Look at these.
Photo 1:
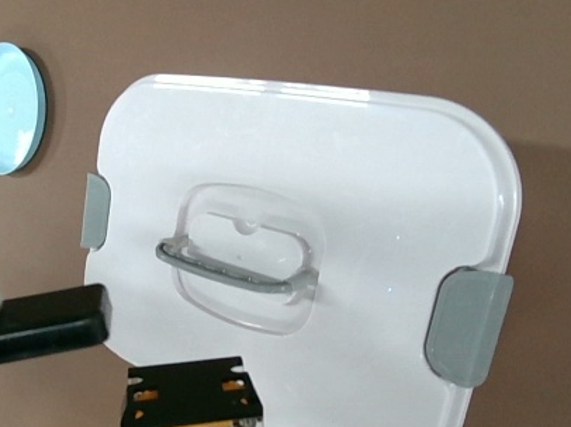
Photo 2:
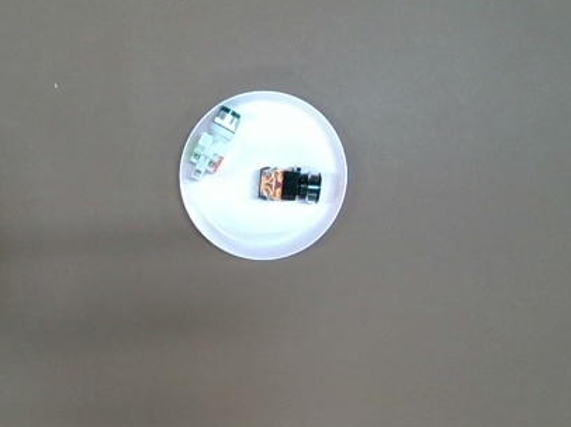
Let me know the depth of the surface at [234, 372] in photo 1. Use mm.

147

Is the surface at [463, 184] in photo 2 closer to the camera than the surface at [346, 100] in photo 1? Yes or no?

no

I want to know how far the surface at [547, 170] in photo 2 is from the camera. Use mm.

638

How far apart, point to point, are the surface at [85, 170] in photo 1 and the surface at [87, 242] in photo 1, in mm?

275

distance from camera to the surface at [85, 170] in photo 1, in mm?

700

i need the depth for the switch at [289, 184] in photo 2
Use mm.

594

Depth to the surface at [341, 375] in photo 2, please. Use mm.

650

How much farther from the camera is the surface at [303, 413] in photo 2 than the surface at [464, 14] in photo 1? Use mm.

193

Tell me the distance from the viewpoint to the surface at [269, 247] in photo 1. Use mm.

370

